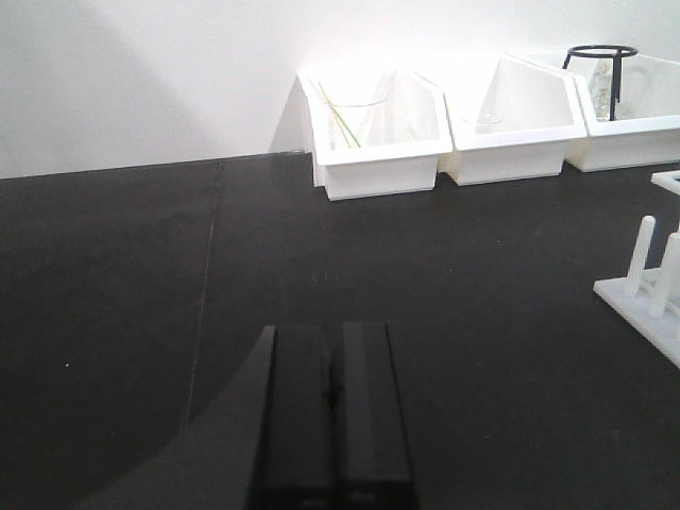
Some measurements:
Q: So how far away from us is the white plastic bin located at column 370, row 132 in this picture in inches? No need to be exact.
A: Around 31 inches
